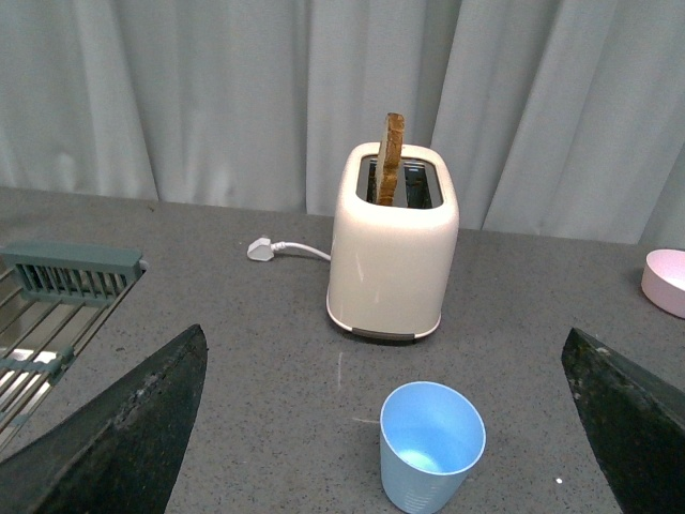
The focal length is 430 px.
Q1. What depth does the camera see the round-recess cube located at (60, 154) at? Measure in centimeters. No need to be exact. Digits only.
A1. No round-recess cube in view

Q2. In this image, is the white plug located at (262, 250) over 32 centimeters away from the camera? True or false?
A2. True

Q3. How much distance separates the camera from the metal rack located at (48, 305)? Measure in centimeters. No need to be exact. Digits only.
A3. 60

